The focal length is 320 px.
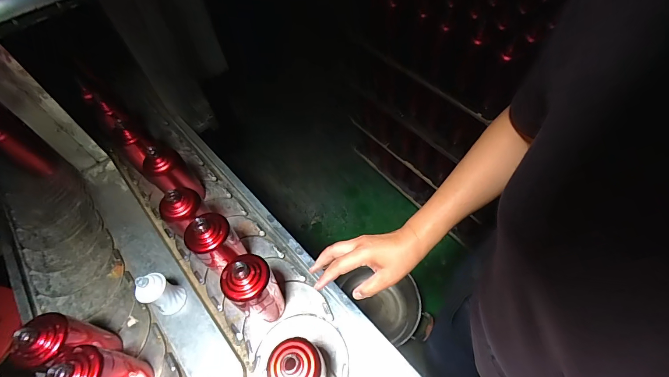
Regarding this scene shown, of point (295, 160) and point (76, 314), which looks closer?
point (76, 314)

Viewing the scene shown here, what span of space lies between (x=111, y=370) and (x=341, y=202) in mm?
1249

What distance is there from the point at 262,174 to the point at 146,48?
83.6 centimetres

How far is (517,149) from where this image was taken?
0.407m

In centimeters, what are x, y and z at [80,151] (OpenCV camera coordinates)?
(-72.0, -10.4, 91.3)

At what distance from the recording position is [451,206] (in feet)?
1.405

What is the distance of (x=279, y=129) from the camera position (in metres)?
1.701

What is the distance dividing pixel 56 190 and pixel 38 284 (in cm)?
30.3

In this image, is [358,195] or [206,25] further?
[358,195]

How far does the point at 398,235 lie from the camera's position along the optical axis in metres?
0.441

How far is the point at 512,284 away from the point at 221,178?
78.4 cm

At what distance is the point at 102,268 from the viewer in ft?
2.530

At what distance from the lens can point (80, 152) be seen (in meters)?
0.912

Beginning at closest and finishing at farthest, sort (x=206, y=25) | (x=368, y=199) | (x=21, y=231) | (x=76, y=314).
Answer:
1. (x=76, y=314)
2. (x=21, y=231)
3. (x=206, y=25)
4. (x=368, y=199)

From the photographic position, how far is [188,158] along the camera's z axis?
3.137ft

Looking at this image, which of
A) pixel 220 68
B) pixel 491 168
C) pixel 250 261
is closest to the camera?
pixel 491 168

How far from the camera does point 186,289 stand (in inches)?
27.80

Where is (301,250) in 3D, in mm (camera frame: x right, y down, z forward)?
(-77, 143, 736)

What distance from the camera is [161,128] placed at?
3.442 ft

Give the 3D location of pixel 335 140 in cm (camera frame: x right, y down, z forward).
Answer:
(0.6, -26.2, 177.2)

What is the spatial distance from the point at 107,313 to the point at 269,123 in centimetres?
115.0

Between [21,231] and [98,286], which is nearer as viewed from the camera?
[98,286]

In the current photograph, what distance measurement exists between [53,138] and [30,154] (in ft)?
0.463
